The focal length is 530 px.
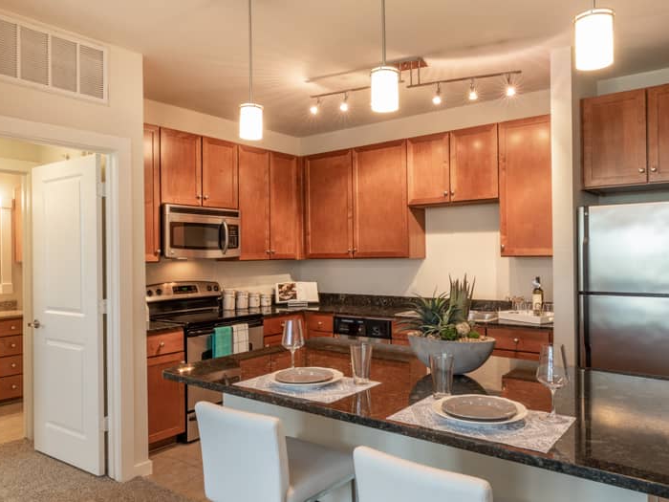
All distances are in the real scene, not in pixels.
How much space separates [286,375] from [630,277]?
6.85 feet

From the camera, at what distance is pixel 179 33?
298 cm

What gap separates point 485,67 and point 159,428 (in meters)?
3.22

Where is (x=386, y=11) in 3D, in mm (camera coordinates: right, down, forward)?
(266, -1196, 2655)

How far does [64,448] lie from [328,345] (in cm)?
202

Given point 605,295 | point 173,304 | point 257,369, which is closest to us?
point 257,369

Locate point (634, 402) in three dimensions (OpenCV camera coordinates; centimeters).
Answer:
(92, 46, 155)

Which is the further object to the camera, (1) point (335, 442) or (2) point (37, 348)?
(2) point (37, 348)

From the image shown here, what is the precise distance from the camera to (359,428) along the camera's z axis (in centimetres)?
209

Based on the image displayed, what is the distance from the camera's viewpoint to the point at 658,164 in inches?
119

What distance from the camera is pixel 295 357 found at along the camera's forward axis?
7.84ft

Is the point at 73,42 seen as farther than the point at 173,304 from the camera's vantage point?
No

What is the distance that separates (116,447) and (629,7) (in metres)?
3.68

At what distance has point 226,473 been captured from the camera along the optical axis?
5.81ft

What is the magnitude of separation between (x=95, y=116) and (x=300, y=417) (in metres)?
2.07

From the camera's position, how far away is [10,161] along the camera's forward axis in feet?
13.4

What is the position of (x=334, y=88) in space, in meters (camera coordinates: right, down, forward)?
(0.01, -1.17, 3.86)

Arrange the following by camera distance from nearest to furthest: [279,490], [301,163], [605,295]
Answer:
[279,490], [605,295], [301,163]

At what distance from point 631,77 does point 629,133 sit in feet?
2.14

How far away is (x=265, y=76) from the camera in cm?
364

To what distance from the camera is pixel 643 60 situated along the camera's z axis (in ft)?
10.6

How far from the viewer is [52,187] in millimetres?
3610

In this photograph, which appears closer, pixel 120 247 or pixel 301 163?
pixel 120 247
